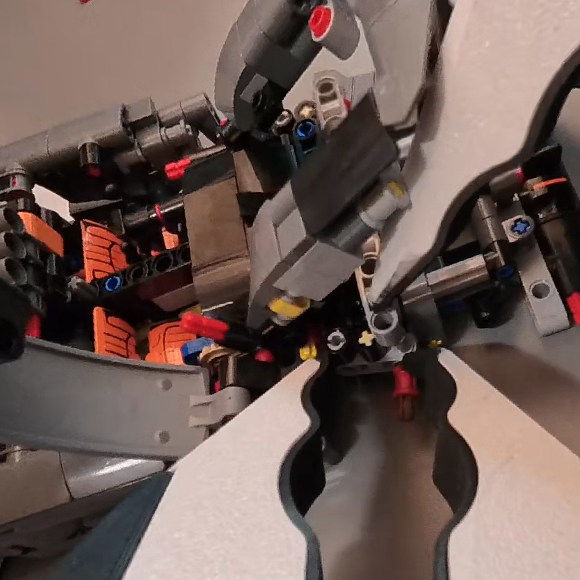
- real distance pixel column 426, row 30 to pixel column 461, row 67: 0.8 centimetres.
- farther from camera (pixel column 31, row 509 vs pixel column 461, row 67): Pixel column 31, row 509.
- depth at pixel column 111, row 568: 7.4 centimetres.
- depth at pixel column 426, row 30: 9.9 centimetres.
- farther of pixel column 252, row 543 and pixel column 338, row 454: Pixel column 338, row 454.
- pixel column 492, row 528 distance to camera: 7.2 centimetres.
